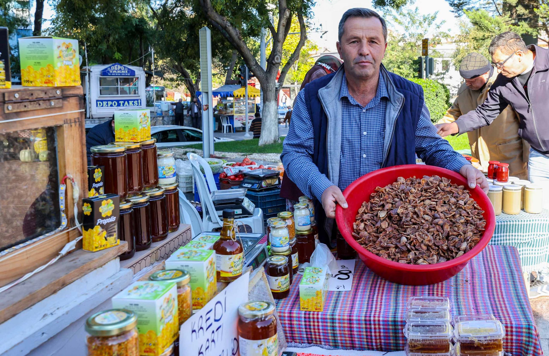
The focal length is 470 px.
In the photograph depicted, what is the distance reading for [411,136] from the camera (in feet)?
9.05

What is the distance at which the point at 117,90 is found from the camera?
68.2 ft

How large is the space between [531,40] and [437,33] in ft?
67.1

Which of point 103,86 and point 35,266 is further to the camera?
point 103,86

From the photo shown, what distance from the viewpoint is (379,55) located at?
8.66ft

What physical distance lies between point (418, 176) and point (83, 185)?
171cm

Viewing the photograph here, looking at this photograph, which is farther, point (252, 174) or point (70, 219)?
point (252, 174)

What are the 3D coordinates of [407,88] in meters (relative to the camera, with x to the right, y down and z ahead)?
(0.78, -0.53, 2.77)

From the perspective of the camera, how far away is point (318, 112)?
110 inches

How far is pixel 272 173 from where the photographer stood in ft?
17.2

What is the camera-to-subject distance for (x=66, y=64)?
1.79 m

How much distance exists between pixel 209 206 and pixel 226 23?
32.1ft

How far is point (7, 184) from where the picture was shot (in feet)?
5.29

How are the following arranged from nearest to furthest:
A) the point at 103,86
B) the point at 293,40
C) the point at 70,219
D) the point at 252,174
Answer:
the point at 70,219 < the point at 252,174 < the point at 103,86 < the point at 293,40

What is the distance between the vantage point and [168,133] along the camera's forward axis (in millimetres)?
16203

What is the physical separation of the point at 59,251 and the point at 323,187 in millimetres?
1279

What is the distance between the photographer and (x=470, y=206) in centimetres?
230

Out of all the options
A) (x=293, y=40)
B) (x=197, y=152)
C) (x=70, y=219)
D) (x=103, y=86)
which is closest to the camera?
(x=70, y=219)

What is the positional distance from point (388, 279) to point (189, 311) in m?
1.14

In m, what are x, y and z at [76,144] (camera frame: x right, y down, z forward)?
(-0.78, -0.13, 1.84)

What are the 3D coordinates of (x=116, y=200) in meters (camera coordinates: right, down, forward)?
(-0.63, 0.09, 1.89)

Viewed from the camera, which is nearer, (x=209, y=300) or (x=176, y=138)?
(x=209, y=300)

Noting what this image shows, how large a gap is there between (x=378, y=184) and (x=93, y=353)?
178 centimetres
